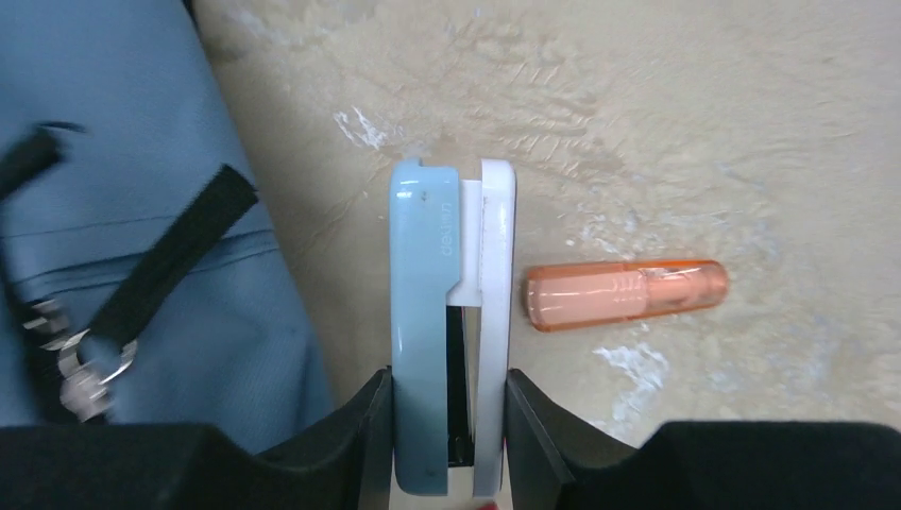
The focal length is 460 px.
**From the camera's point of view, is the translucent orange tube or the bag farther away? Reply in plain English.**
The translucent orange tube is farther.

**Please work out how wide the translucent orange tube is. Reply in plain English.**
0.9 inches or so.

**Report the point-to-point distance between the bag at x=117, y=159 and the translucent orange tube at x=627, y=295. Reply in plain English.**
The distance is about 7.1 inches.

